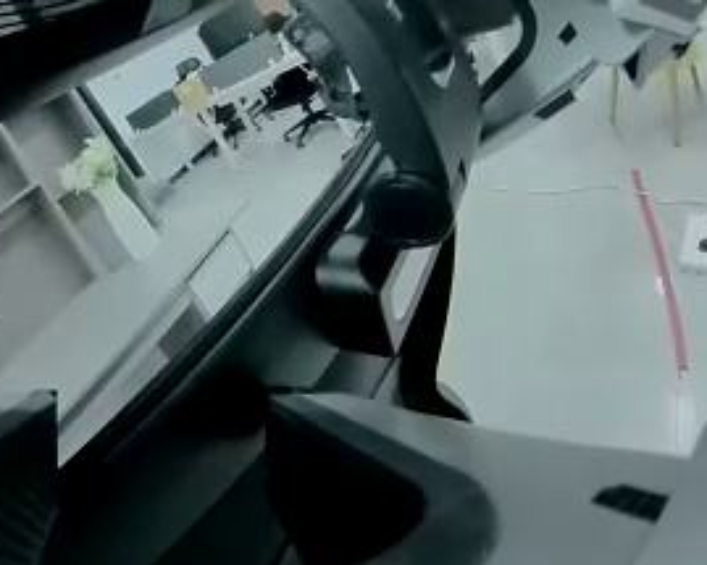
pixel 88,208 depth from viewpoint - 0.863 meters
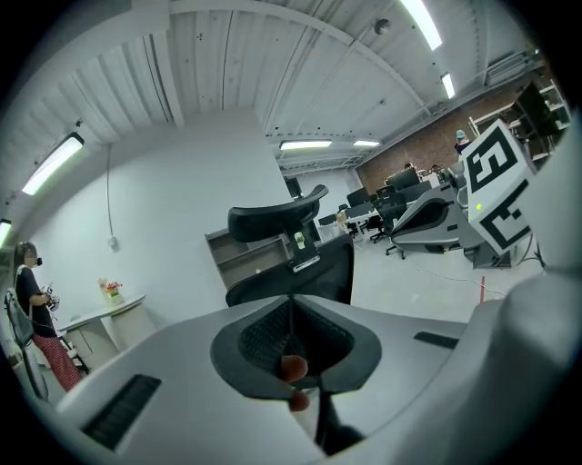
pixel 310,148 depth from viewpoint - 3.161 meters
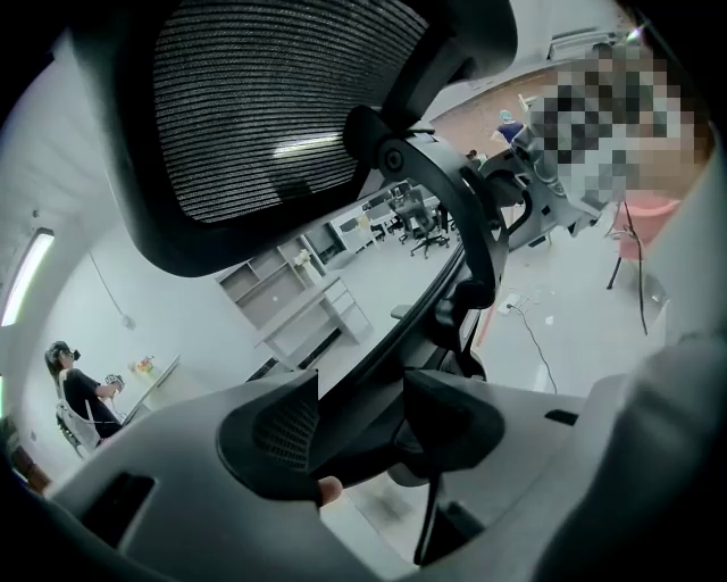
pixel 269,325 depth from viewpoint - 1.349 meters
